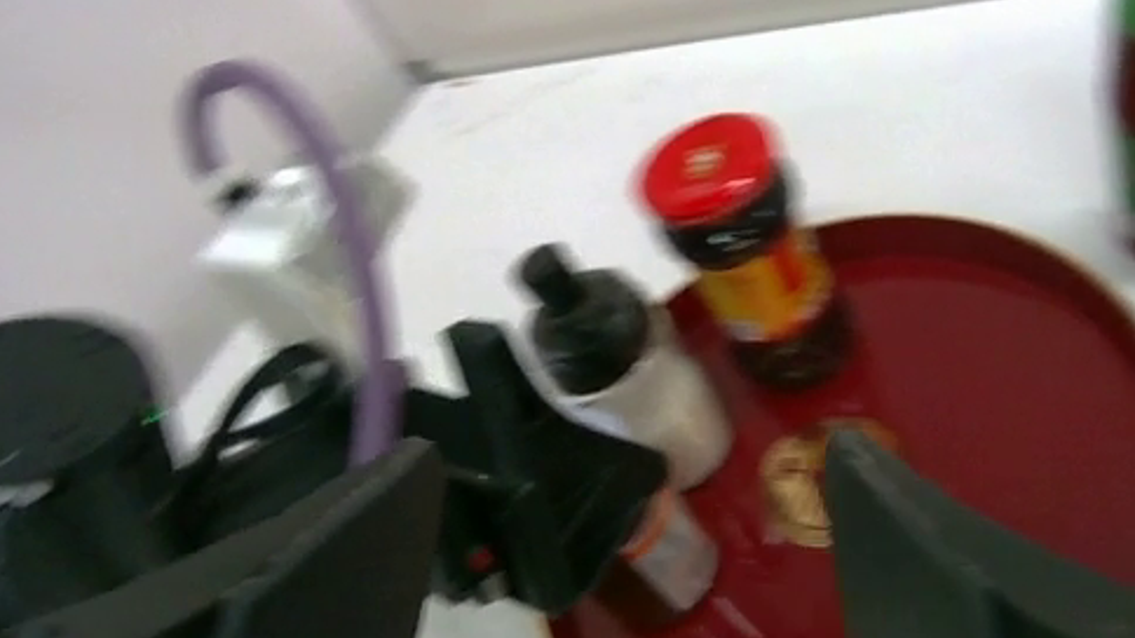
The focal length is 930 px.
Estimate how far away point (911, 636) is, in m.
0.097
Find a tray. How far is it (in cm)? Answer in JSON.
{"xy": [1002, 369], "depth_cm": 43.4}
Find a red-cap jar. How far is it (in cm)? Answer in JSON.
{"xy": [716, 188], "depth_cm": 39.0}
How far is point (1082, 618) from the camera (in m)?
0.073
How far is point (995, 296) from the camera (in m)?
0.461
